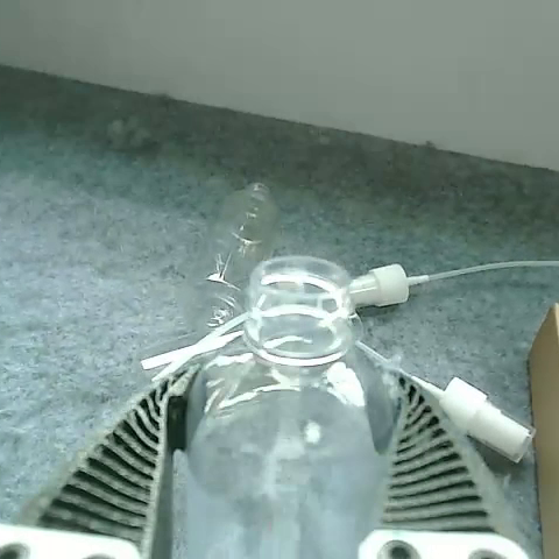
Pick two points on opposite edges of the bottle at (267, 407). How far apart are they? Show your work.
True size ≈ 4.5 cm
Endpoints: (189, 407), (397, 407)
Size in the image = 397 - 189 = 208 px
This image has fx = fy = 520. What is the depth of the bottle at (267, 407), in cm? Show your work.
Depth = focal length × true size / size in the image = 520 × 4.5 / 208 = 11.2 cm
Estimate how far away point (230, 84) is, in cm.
47.8
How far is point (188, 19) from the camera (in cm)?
45.0
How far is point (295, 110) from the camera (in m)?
0.475
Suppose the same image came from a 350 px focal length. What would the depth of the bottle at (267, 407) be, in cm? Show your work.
Depth = focal length × true size / size in the image = 350 × 4.5 / 208 = 7.6 cm
